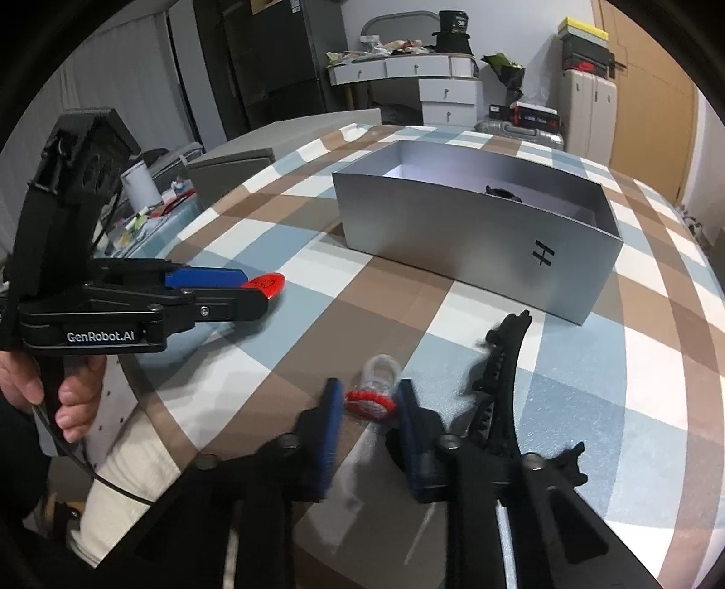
Estimate the camera's range to the long black hair clip located at (503, 362).
[A] 11.8 cm
[B] 23.2 cm
[C] 45.4 cm
A

Need depth of the open grey box located at (476, 245) from the camera.
[A] 8.2 cm
[B] 48.2 cm
[C] 26.8 cm
[D] 14.9 cm
D

What's the as-the-crow-flies distance from the badge located at (269, 282) to pixel (460, 228)?
[A] 11.9 cm
[B] 26.1 cm
[C] 57.2 cm
A

Roughly how far is the long black hair clip located at (503, 362) from the open grey box located at (476, 245) in the actual scene?
[A] 3.7 cm
[B] 6.9 cm
B

depth from camera for pixel (287, 108)
[A] 315.1 cm
[B] 165.5 cm
B

Which object lies further away from the lens, pixel (460, 228) or pixel (542, 233)?
[A] pixel (460, 228)
[B] pixel (542, 233)
A

Let me know the depth of the badge located at (269, 282).
[A] 6.3 cm
[B] 3.9 cm
[C] 16.6 cm
[D] 10.2 cm
C

